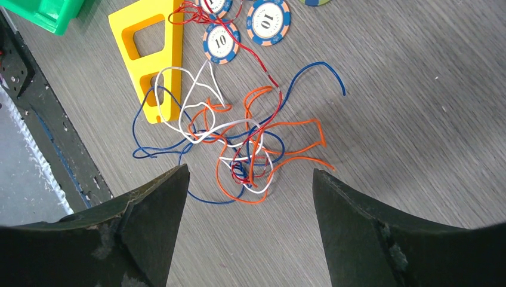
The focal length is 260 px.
- I need to line up with the chips at (221, 42). How far sideways (cm)? Digits only. Use signs: + is right.
= -2.9
- What is the forward (approach-axis) distance from the jaw tips to the chips at (221, 42) (cm)? Digits only.
= 14.4
